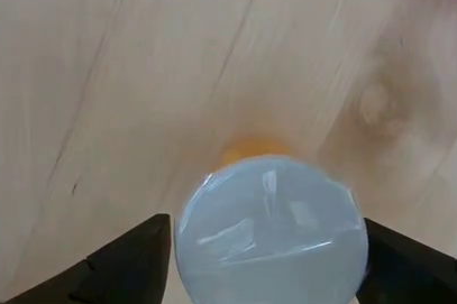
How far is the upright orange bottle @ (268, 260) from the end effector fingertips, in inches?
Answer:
About 0.9 in.
